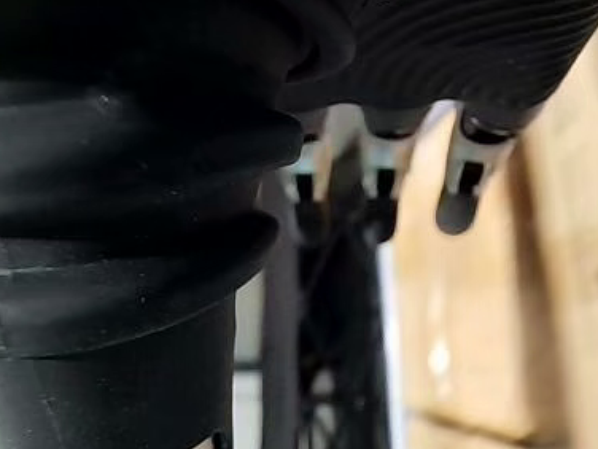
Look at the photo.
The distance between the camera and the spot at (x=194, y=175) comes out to 6 centimetres.
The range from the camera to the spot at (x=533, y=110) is 11 centimetres.
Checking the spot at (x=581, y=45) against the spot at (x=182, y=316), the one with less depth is the spot at (x=182, y=316).
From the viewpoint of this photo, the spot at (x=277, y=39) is 6 centimetres away.
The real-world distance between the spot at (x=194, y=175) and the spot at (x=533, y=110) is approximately 9 centimetres.
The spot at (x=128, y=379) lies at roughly 7 centimetres from the camera.
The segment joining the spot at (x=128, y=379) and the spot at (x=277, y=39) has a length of 5 centimetres.
